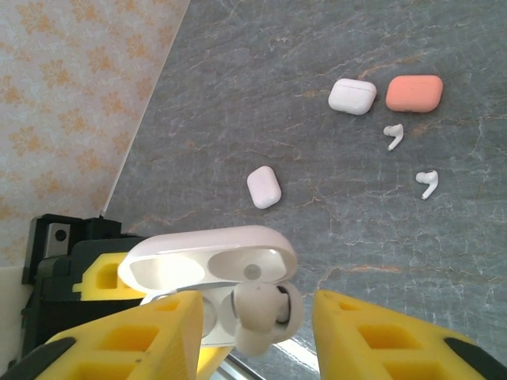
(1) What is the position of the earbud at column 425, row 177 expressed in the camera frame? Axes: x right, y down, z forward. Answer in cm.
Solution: (18.9, -1.1, 34.5)
